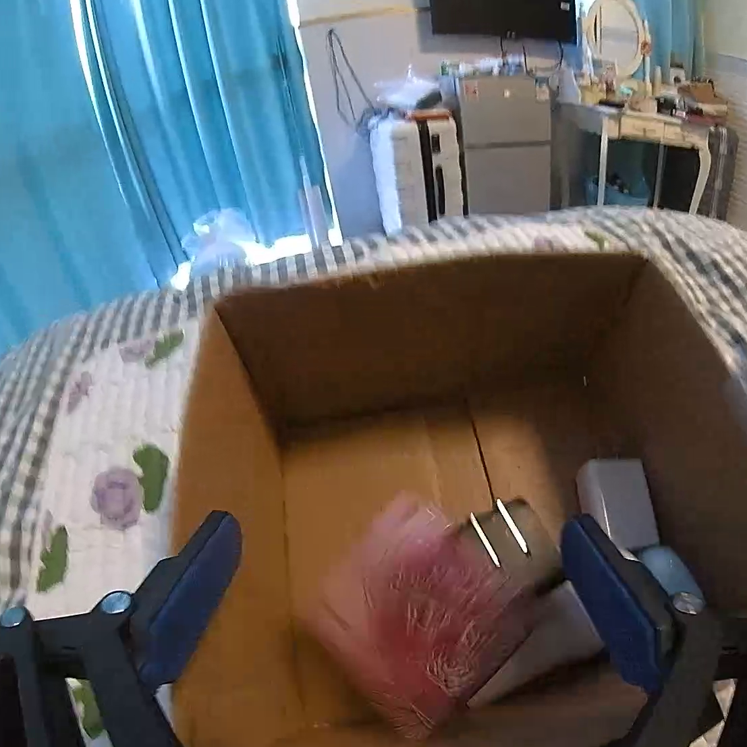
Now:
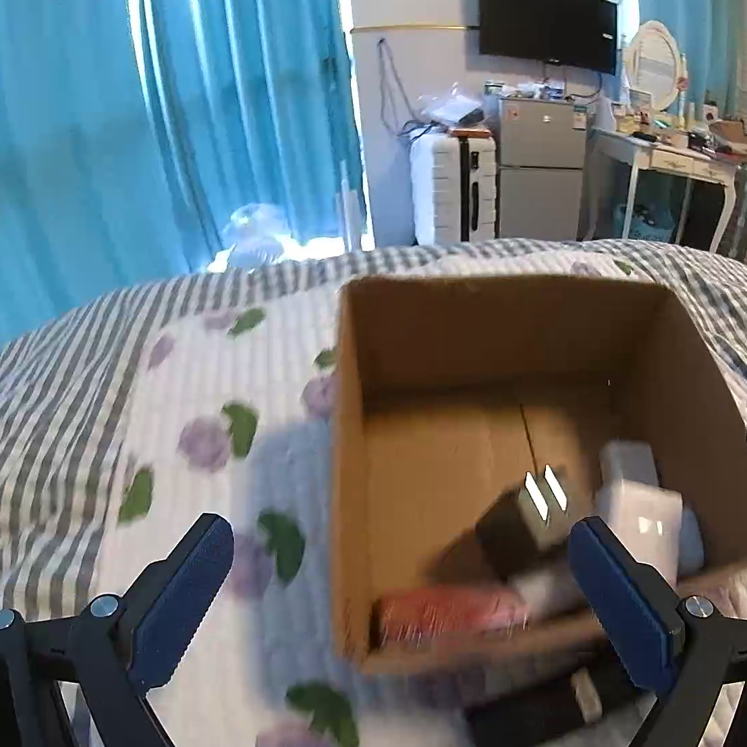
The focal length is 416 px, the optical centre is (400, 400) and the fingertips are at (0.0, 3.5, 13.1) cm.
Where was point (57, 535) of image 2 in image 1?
out of view
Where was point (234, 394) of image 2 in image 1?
[147, 435]
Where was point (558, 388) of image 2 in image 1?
[520, 394]
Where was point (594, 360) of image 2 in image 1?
[563, 354]
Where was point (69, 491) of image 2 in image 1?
out of view
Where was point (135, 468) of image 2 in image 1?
[52, 527]
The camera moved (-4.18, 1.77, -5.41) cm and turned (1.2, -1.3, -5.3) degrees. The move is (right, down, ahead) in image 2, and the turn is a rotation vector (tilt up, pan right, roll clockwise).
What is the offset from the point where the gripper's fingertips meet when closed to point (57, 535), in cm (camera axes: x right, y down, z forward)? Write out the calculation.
In image 1: out of view, so can't triangulate
Depth by eye ≈ 19.6 cm
Right of the camera ≈ -22.9 cm
Down from the camera ≈ 9.0 cm
Offset = (right, down, depth) - fingertips = (-22.9, 9.0, 19.6) - (0.0, 3.5, 13.1) = (-22.9, 5.5, 6.5) cm
Is that point where the fingertips would close? no
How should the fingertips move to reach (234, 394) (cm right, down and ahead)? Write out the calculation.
In image 1: (147, 435)
Lens distortion: too large to triangulate
Depth by eye ≈ 30.6 cm
Right of the camera ≈ -12.9 cm
Down from the camera ≈ -0.5 cm
Offset = (right, down, depth) - fingertips = (-12.9, -0.5, 30.6) - (0.0, 3.5, 13.1) = (-12.9, -4.0, 17.5) cm
Is that point where the fingertips would close? no
